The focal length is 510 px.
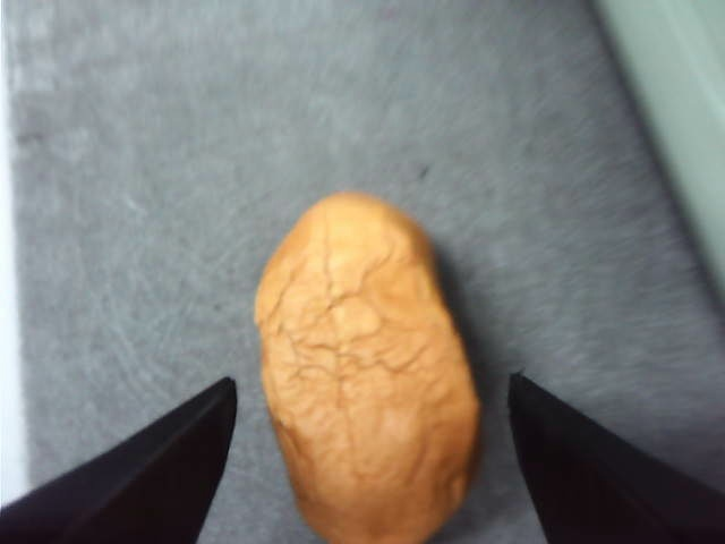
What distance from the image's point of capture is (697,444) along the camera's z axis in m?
0.15

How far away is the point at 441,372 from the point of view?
0.12 m

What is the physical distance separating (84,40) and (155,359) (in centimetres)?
13.1

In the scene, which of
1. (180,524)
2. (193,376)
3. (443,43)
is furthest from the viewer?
(443,43)

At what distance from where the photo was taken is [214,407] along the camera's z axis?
0.11 m

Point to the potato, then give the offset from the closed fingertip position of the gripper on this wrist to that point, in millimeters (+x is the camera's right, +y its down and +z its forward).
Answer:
(363, 375), offset (-3, -5, -6)

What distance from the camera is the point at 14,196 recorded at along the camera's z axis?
183mm

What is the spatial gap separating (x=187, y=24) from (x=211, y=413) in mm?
162

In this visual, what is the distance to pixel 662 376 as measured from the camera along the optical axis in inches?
6.12

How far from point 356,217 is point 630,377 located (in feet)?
0.32

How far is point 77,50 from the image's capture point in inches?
7.85

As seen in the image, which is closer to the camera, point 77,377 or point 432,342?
point 432,342

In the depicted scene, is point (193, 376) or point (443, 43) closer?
point (193, 376)

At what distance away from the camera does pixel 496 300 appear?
16.4cm

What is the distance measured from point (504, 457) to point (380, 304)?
0.07 m

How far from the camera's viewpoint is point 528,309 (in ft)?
0.54

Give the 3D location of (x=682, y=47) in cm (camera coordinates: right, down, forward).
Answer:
(7.8, -5.6, 12.8)

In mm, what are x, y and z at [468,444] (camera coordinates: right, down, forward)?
(22, 40, 116)
